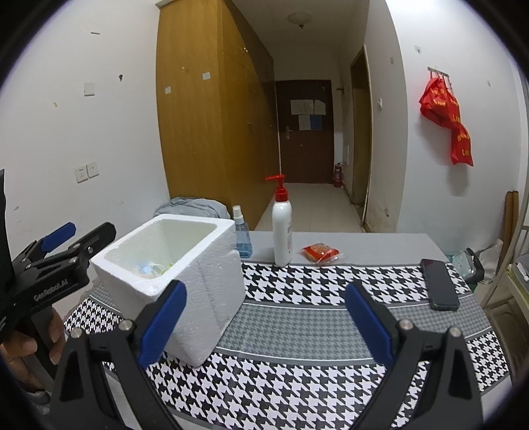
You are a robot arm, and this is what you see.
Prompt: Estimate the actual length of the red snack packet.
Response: about 3.2 inches

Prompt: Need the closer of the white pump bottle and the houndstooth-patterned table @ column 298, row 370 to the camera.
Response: the houndstooth-patterned table

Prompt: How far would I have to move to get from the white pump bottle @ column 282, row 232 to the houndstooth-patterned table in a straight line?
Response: about 10.6 inches

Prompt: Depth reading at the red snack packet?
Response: about 17.9 inches

